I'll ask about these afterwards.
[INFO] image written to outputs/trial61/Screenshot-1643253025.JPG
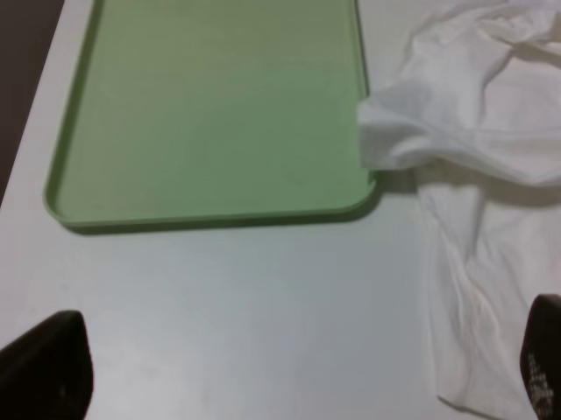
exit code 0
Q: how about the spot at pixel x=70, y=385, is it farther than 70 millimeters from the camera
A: yes
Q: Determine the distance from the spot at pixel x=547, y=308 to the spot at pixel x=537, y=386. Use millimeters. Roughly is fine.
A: 18
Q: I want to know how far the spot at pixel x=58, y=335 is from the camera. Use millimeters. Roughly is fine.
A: 110
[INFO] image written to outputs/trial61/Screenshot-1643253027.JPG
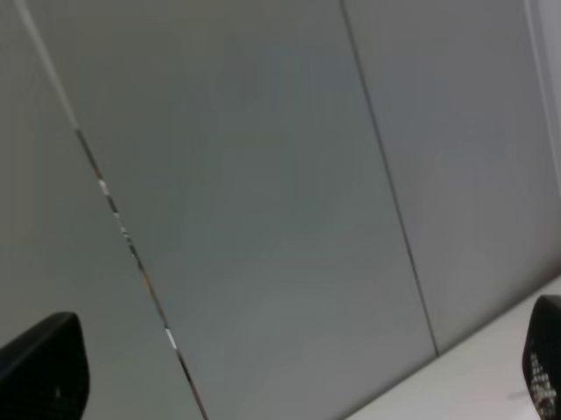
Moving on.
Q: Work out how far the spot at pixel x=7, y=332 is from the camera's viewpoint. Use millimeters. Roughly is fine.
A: 455
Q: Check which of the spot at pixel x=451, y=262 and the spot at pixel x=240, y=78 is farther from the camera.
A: spot at pixel x=451, y=262
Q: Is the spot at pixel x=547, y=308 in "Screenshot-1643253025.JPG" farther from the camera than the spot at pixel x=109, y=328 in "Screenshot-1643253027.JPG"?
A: no
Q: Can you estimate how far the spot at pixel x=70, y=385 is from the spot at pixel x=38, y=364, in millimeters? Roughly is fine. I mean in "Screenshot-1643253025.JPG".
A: 15
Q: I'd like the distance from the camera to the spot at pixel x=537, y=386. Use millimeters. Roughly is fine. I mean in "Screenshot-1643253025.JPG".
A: 117
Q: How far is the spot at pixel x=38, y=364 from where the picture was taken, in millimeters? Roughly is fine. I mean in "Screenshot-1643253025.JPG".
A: 102
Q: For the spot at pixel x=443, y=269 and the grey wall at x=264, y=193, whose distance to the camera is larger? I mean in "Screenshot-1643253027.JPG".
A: spot at pixel x=443, y=269
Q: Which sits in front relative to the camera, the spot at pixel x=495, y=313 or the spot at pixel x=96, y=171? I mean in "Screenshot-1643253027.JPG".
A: spot at pixel x=96, y=171
